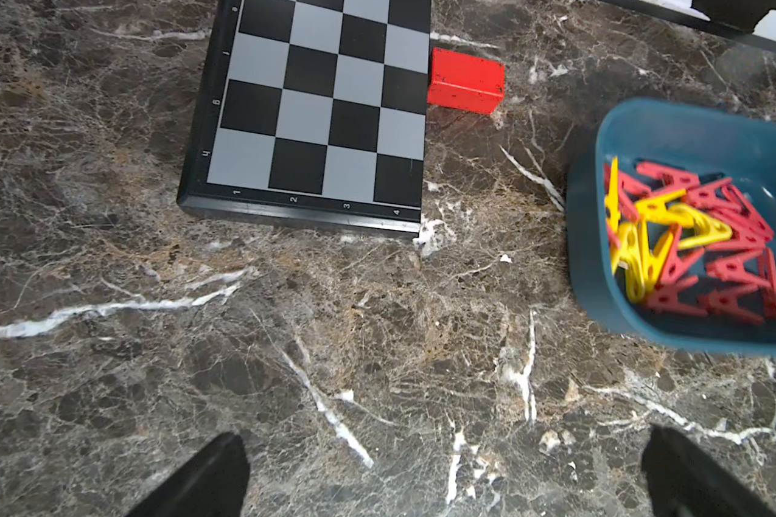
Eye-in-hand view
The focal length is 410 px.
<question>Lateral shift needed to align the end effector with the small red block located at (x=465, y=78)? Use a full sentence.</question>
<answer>The arm's lateral step to align the jaws with the small red block located at (x=465, y=78) is 1.8 centimetres to the right.</answer>
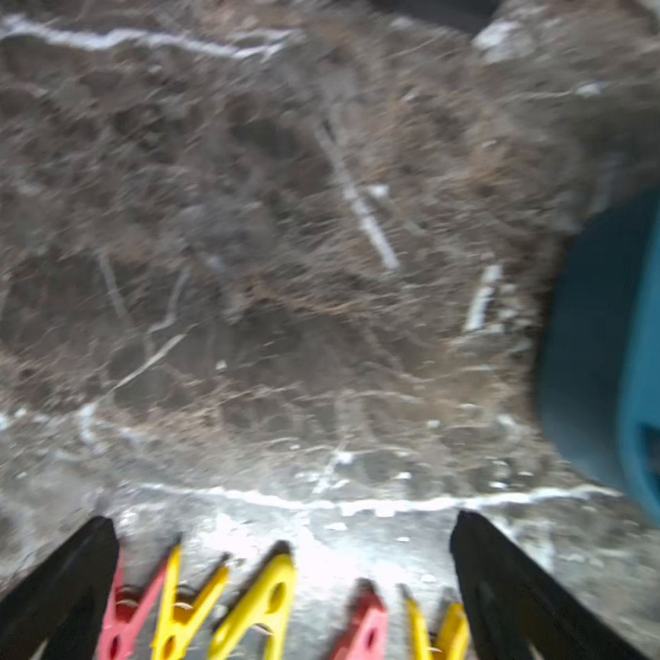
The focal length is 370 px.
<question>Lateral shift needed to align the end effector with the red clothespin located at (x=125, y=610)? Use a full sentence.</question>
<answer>The arm's lateral step to align the jaws with the red clothespin located at (x=125, y=610) is 7.6 centimetres to the left.</answer>
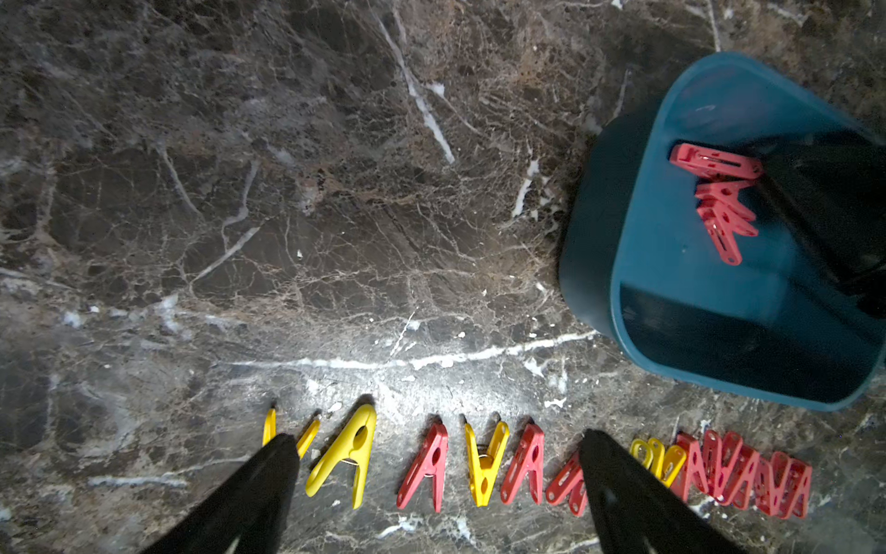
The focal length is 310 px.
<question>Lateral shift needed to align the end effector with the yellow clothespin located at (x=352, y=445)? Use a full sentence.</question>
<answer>The arm's lateral step to align the jaws with the yellow clothespin located at (x=352, y=445) is 5.0 centimetres to the left.</answer>
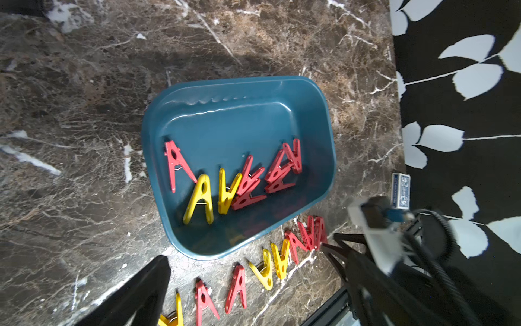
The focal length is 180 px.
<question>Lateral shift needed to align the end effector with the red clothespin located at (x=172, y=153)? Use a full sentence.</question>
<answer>The arm's lateral step to align the jaws with the red clothespin located at (x=172, y=153) is 9.8 centimetres to the left.</answer>
